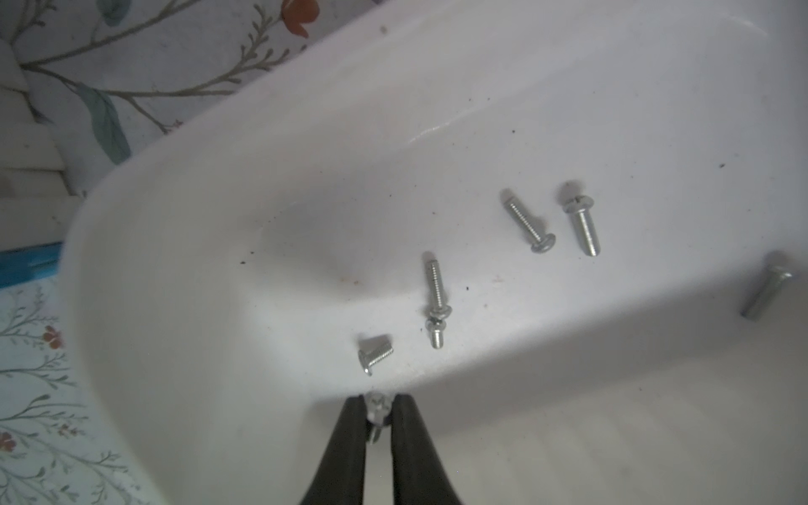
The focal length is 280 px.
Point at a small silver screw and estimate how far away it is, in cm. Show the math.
Pixel: (576, 207)
Endpoints: (574, 197), (600, 251)
Span in pixels = √((600 - 574)² + (251 - 197)²) = 60 px
Physical span ≈ 2.3 cm
Distance from the camera = focal length × physical span / span in pixels = 280 × 2.3 / 60 = 10.7 cm
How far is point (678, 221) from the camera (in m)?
0.105
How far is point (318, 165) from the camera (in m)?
0.113
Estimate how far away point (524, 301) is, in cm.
11.9
